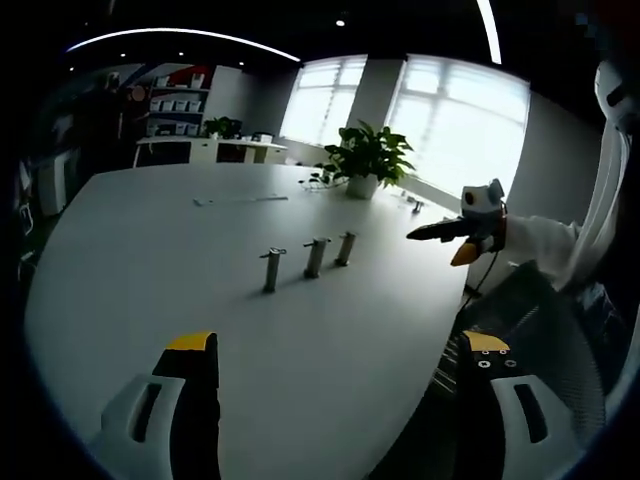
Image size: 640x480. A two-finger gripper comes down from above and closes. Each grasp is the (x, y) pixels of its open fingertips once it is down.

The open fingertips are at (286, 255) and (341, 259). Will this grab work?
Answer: Yes

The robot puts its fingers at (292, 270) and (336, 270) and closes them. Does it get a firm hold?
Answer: No

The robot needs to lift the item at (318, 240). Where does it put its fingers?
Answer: [[294, 257], [334, 258]]

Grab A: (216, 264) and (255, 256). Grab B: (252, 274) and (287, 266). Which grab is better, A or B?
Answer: B

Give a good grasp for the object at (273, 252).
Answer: [[265, 261], [280, 280]]

